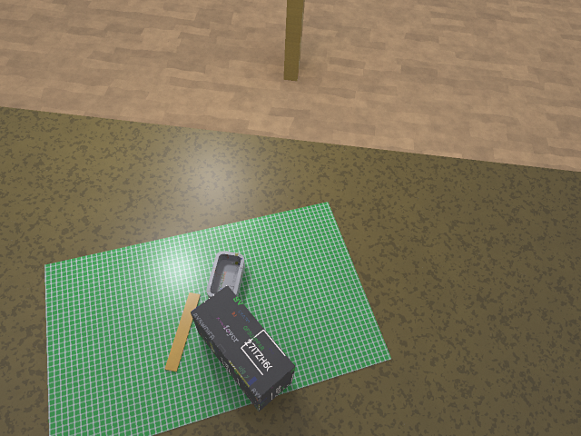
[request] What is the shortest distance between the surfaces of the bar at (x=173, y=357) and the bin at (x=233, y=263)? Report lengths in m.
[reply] 0.013m
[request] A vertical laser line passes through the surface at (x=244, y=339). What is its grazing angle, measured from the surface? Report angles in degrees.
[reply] 90 degrees
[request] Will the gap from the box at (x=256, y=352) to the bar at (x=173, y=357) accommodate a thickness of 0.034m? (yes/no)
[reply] No
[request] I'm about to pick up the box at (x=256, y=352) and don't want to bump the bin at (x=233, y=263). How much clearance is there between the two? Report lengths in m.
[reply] 0.006m
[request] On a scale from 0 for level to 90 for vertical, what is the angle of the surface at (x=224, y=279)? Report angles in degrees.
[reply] 0 degrees
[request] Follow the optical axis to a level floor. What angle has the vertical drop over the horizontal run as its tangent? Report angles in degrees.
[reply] 58 degrees
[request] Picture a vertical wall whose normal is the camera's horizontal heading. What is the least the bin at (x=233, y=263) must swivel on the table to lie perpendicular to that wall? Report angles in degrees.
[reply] 5 degrees
